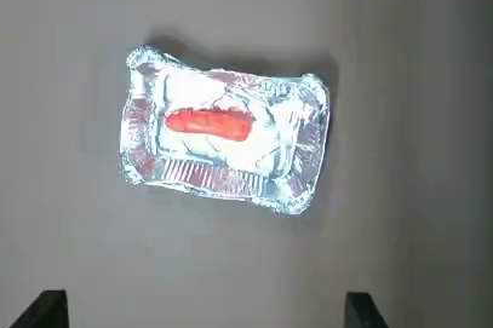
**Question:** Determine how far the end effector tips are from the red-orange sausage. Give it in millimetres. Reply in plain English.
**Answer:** The red-orange sausage is located 379 mm from the end effector's fingertips.

